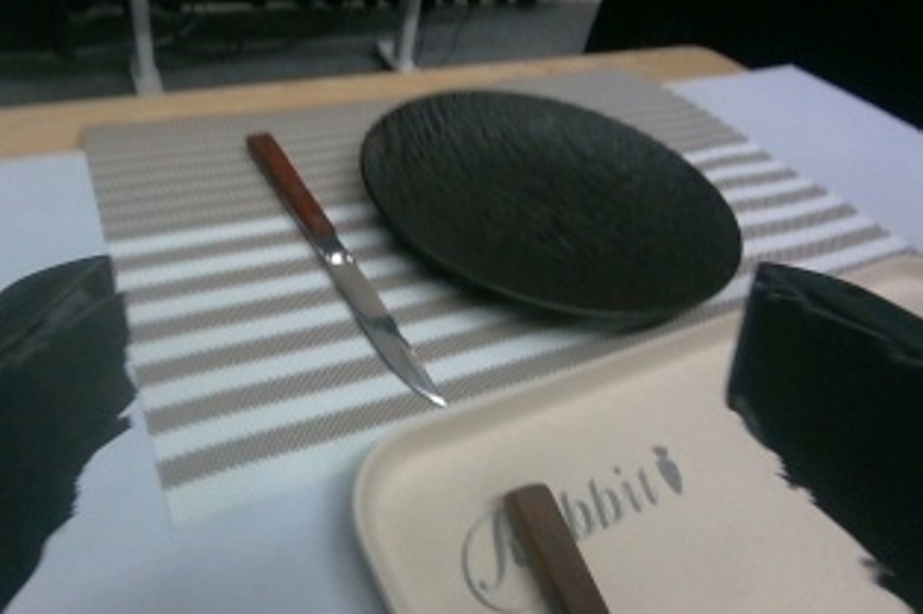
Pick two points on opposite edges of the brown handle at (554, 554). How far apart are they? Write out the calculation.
Physical size ≈ 1.7 cm
Edges: (530, 566), (575, 544)
Size in the image = sqrt((575 - 530)^2 + (566 - 544)^2) = 50 px
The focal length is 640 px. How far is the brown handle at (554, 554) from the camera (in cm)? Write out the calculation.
Distance = focal length * physical size / size in the image = 640 * 1.7 / 50 = 21.8 cm
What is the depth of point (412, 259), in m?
0.322
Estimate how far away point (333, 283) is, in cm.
30.2
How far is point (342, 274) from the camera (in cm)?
30.4
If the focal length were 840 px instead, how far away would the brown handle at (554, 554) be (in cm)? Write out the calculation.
Distance = focal length * physical size / size in the image = 840 * 1.7 / 50 = 28.6 cm
